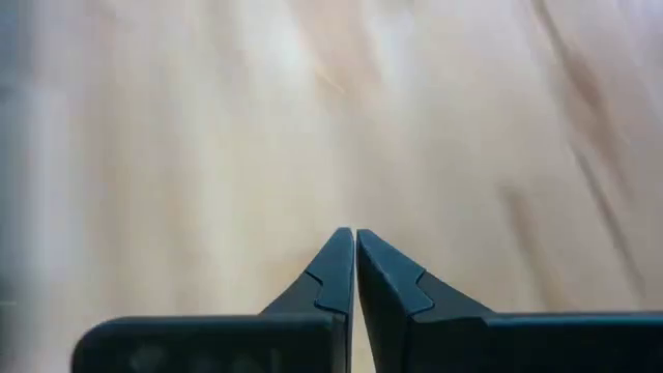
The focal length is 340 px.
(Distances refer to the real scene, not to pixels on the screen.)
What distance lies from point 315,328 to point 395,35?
190 mm

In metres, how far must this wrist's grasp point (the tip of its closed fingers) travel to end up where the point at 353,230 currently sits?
0.06

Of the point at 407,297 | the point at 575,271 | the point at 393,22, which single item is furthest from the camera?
the point at 393,22

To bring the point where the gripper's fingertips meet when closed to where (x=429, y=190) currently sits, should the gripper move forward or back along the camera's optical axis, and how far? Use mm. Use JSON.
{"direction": "forward", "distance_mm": 62}

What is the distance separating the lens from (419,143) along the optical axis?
0.579ft

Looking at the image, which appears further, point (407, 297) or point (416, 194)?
point (416, 194)

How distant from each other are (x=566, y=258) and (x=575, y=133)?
0.06 meters

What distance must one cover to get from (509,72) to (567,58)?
2.9cm

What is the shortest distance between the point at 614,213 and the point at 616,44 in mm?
86

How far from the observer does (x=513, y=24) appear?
0.18 metres

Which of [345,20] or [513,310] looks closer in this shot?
[513,310]

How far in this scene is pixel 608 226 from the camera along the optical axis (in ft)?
0.51

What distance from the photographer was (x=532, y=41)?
175 mm

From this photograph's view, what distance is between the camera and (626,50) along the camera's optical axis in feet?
0.55

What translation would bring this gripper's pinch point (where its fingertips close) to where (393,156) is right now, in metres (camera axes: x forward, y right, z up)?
(0.069, 0.023, 0.034)

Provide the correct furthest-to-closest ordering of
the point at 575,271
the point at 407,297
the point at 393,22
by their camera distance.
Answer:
the point at 393,22
the point at 575,271
the point at 407,297

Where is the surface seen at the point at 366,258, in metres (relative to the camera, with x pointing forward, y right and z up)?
(0.085, 0.009, -0.018)

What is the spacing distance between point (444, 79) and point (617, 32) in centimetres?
8.8

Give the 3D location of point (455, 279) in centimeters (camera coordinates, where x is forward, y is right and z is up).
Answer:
(16.2, 6.1, -4.5)

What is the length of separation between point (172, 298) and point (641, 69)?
0.26 meters

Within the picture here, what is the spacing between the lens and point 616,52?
16.8cm

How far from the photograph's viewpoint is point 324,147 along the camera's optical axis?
186 mm

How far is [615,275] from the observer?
0.15 metres

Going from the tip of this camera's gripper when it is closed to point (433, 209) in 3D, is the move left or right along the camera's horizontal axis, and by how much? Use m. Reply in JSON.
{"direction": "right", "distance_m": 0.042}

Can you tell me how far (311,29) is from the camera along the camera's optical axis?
0.661 ft

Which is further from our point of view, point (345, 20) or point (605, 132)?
point (345, 20)

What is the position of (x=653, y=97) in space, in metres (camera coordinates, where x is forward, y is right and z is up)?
(0.162, 0.157, 0.043)
